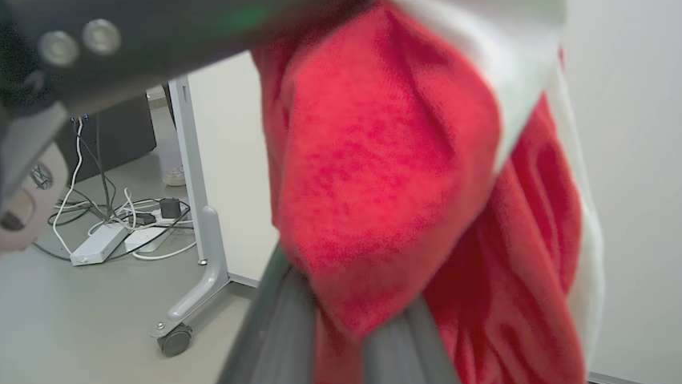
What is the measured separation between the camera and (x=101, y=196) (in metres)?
1.551

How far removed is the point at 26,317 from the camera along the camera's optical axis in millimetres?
939

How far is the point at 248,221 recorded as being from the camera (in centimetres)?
83.5

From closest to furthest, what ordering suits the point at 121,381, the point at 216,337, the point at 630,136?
the point at 630,136
the point at 121,381
the point at 216,337

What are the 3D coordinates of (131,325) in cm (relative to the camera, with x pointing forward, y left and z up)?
(89.6, 46.8, -29.9)

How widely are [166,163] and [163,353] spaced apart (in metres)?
1.328

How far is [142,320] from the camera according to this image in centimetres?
91.4

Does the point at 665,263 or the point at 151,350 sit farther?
the point at 151,350

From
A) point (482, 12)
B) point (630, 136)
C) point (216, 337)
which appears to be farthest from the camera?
point (216, 337)

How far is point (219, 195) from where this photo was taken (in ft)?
2.765

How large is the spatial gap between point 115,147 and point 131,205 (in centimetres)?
62.8

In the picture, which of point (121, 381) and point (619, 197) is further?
point (121, 381)

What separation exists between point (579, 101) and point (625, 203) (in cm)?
15.2

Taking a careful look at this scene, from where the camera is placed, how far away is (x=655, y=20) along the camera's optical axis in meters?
0.422

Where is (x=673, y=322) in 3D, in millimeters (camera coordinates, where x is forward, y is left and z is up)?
(548, -468, -185)

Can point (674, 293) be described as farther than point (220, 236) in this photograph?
No

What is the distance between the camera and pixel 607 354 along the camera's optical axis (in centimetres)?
60.9

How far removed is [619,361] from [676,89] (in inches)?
16.35

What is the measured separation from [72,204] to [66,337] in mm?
805

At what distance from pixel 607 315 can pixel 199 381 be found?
2.296 feet

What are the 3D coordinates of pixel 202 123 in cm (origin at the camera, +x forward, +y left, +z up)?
(78.8, 28.3, 13.9)

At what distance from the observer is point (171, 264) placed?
43.94 inches

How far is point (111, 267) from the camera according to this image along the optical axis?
3.666 feet
